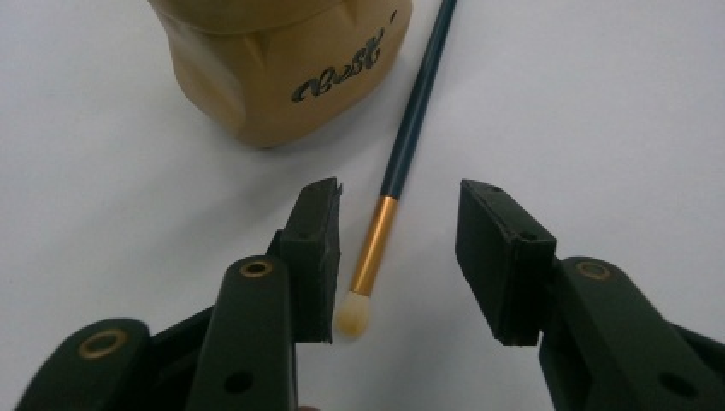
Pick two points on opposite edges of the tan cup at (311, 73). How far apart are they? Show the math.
True size ≈ 7.0 cm
Endpoints: (175, 73), (387, 73)
Size in pixels = 387 - 175 = 212 px
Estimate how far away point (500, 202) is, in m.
0.087
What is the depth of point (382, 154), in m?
0.140
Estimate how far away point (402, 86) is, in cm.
14.6
